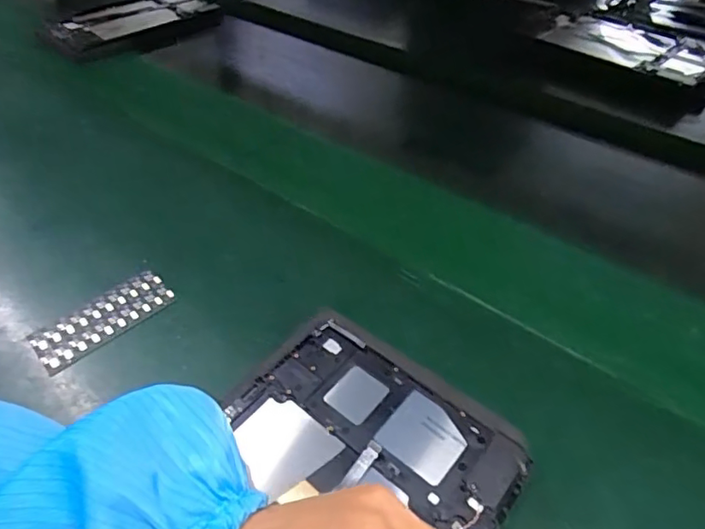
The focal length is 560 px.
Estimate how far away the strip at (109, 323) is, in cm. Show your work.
Endpoints: (37, 358), (163, 282)
True size: about 11.0 cm
Size in the image = sqrt((163 - 37)^2 + (358 - 282)^2) = 147 px
Distance = focal length * true size / size in the image = 560 * 11.0 / 147 = 41.9 cm
